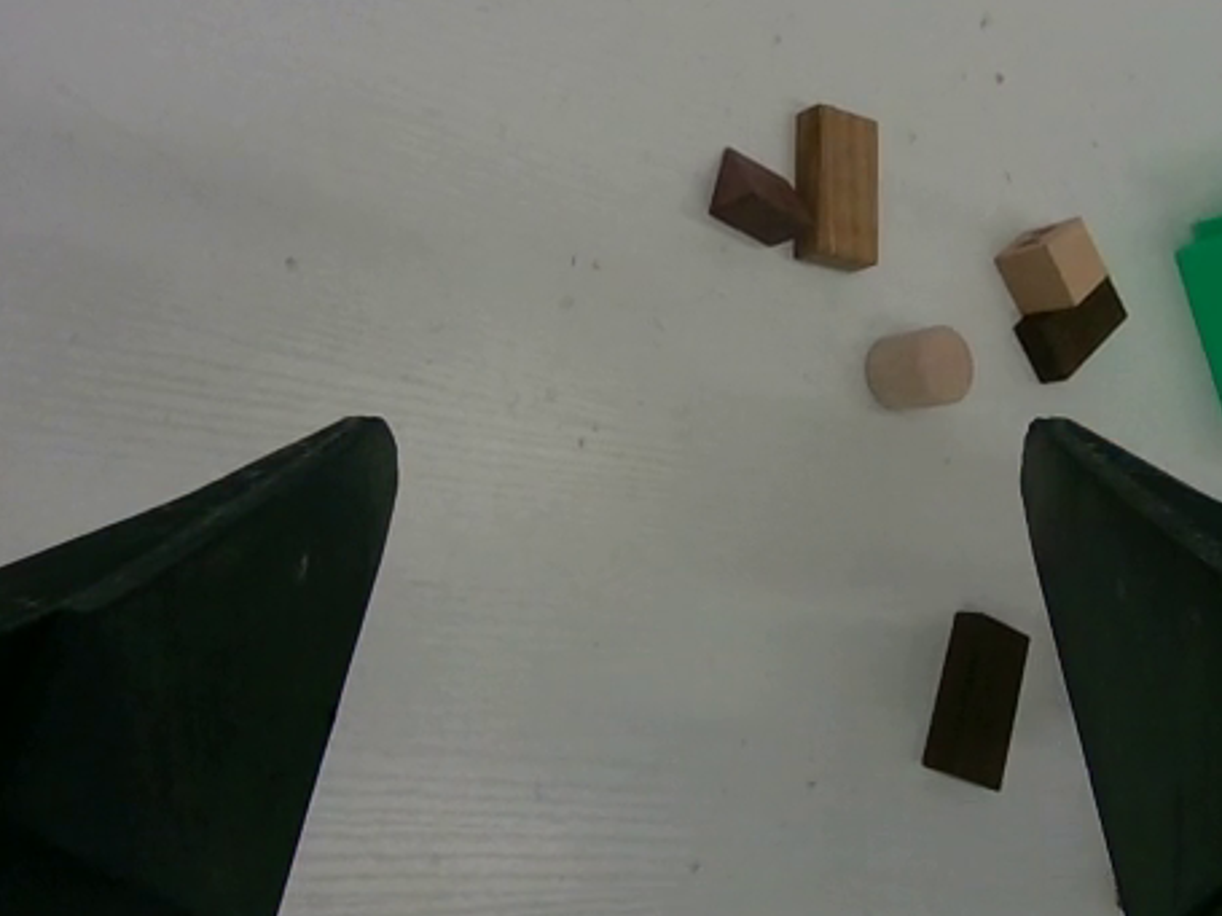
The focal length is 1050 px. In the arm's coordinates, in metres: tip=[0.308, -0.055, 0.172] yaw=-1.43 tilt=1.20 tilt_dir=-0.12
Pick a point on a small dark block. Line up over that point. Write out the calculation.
Small dark block: at (753, 192)
Going straight down, the gripper lands at: (368, 551)
Offset right in the picture ~ 0.111 m
Offset up in the picture ~ 0.126 m
Picture right, in the arm's axes = (cos(yaw), sin(yaw)) = (cos(-1.43), sin(-1.43)) = (0.140, -0.990)
Picture up, in the arm's axes = (-sin(yaw), cos(yaw)) = (0.990, 0.140)
Move = offset right * picture right + offset up * picture up = 0.111 * (0.140, -0.990) + 0.126 * (0.990, 0.140) = (0.140, -0.092) m
New position = tip + move = (0.308, -0.055) + (0.140, -0.092) = (0.448, -0.147) m
Length of the move = sqrt(0.140**2 + (-0.092)**2) = 0.168 m
Lined up already (within 0.02 m)? 0.168 >= 0.02, so no
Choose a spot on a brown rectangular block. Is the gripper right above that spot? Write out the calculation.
Brown rectangular block: at (839, 184)
Going straight down, the gripper lands at: (368, 551)
Offset right in the picture ~ 0.153 m
Offset up in the picture ~ 0.140 m
Picture right, in the arm's axes = (cos(yaw), sin(yaw)) = (cos(-1.43), sin(-1.43)) = (0.140, -0.990)
Picture up, in the arm's axes = (-sin(yaw), cos(yaw)) = (0.990, 0.140)
Move = offset right * picture right + offset up * picture up = 0.153 * (0.140, -0.990) + 0.140 * (0.990, 0.140) = (0.160, -0.132) m
New position = tip + move = (0.308, -0.055) + (0.160, -0.132) = (0.468, -0.187) m
Length of the move = sqrt(0.160**2 + (-0.132)**2) = 0.207 m
Lined up (within 0.02 m)? 0.207 >= 0.02, so no
